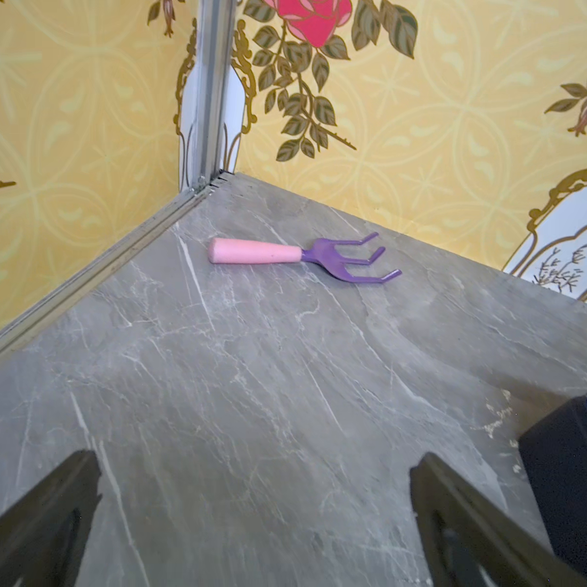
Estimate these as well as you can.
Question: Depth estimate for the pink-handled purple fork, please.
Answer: I'd estimate 13.6 inches.

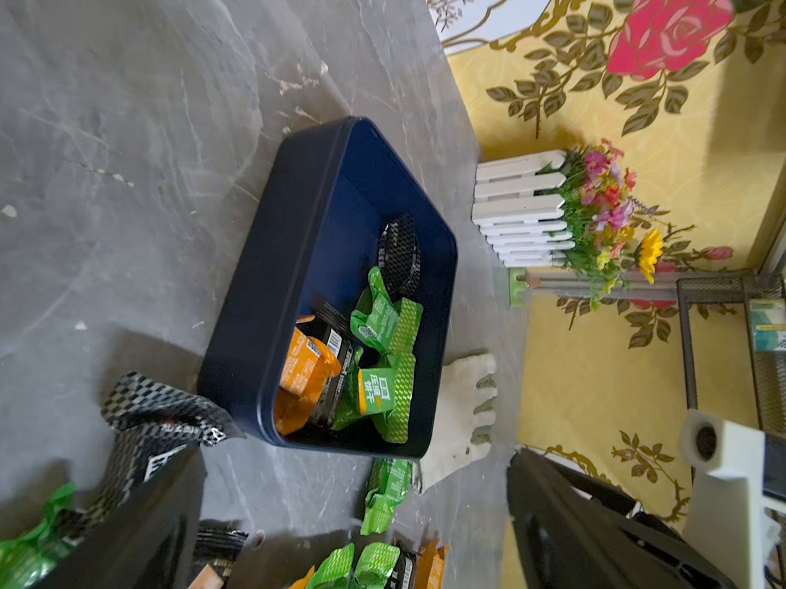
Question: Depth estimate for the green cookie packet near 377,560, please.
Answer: I'd estimate 12.6 inches.

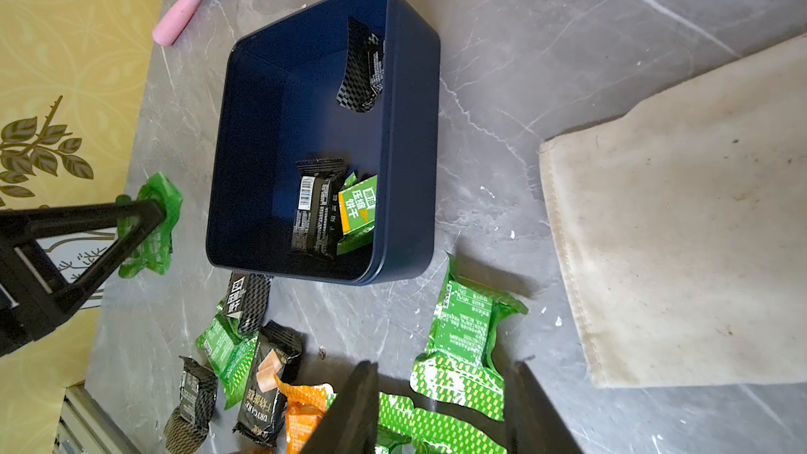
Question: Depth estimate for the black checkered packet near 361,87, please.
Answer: I'd estimate 10.5 inches.

